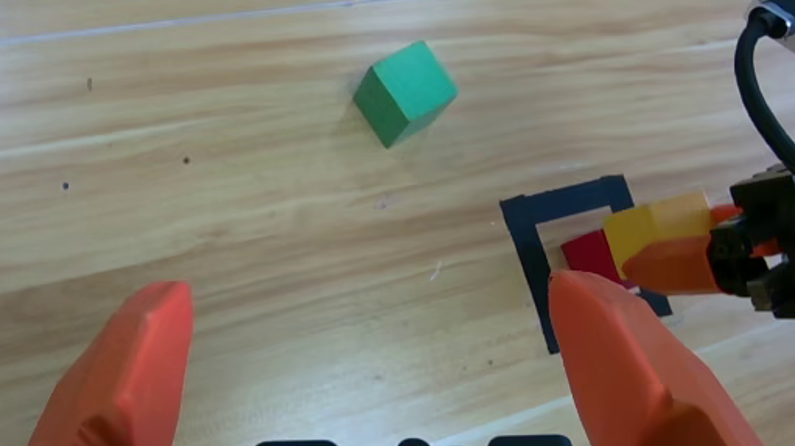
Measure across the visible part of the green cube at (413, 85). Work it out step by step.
Actual size ~ 5.6 cm
Endpoints: (364, 118), (442, 67)
Size in pixels = sqrt((442 - 364)**2 + (118 - 67)**2) = 93 px
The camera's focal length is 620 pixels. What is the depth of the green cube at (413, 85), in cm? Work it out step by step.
Depth = focal length * actual size / size in pixels = 620 * 5.6 / 93 = 37.3 cm
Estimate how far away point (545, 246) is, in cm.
40.0
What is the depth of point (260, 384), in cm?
33.7
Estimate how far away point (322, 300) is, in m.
0.356
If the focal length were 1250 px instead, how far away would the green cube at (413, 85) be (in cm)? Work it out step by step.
Depth = focal length * actual size / size in pixels = 1250 * 5.6 / 93 = 75.3 cm
